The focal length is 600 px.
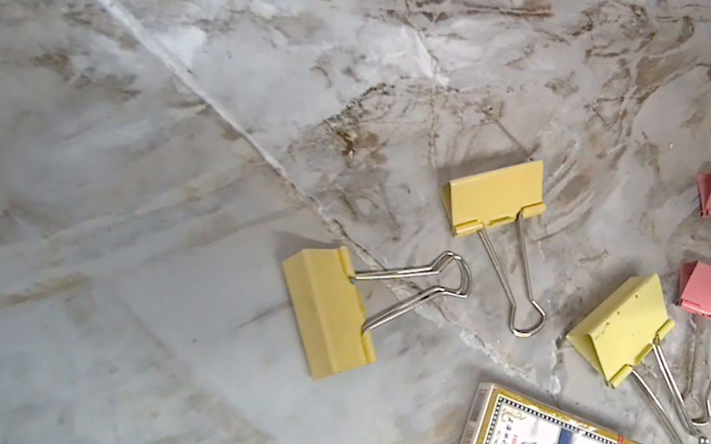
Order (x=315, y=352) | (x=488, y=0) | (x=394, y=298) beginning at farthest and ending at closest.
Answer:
(x=488, y=0)
(x=394, y=298)
(x=315, y=352)

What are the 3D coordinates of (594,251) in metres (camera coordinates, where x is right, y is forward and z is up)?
(0.127, 0.299, -0.015)

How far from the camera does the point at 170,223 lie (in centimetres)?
27.9

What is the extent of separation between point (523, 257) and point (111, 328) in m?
0.177

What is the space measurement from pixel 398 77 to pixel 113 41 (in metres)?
0.119

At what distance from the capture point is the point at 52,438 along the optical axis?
0.258m

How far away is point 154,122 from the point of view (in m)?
0.287

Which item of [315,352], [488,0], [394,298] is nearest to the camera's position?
[315,352]

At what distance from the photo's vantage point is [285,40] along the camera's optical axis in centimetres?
30.2

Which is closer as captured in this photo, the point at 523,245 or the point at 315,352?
the point at 315,352

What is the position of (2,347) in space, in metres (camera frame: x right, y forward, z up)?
(-0.123, 0.263, -0.044)

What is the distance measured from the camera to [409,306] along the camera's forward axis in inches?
10.90

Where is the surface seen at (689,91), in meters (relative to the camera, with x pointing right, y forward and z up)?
(0.199, 0.327, 0.074)

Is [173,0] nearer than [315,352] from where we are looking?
No

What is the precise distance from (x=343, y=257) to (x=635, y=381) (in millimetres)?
161

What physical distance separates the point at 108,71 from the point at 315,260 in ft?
0.368

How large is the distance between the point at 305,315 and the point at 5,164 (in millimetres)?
124

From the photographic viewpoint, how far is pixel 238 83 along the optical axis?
0.295 m

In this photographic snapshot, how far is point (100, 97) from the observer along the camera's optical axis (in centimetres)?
28.7

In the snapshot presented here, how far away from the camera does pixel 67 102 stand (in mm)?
285

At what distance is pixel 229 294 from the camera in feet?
0.902

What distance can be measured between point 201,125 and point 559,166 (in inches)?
6.70

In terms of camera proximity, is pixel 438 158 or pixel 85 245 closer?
pixel 85 245
